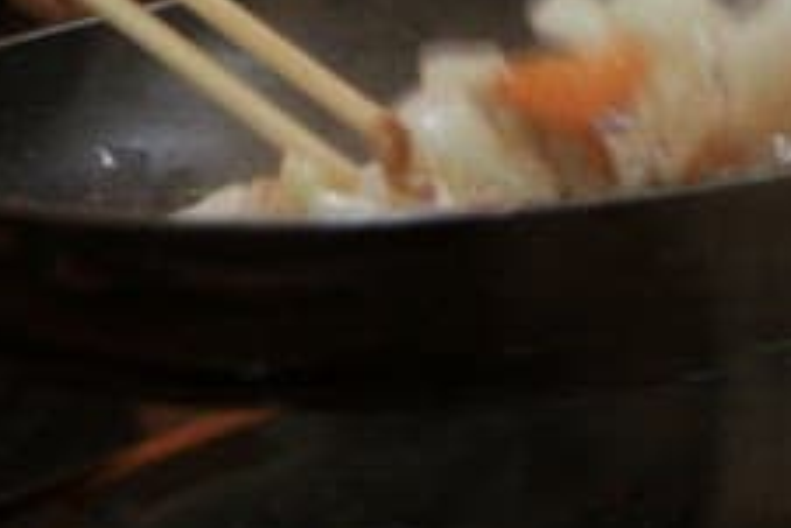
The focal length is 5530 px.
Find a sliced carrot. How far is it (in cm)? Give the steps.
Location: (575, 85)
Endpoints: (498, 96), (645, 71)
Span in pixels = sqrt((645 - 498)^2 + (96 - 71)^2) = 149 px
Actual span ≈ 3.1 cm
Depth = focal length * actual span / span in pixels = 5530 * 3.1 / 149 = 115.1 cm
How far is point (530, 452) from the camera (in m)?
1.34
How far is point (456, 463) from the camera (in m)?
1.34
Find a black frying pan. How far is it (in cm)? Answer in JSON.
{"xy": [453, 295], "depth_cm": 104.9}
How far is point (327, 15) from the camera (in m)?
1.23
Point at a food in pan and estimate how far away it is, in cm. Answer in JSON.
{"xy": [705, 89], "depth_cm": 114.4}
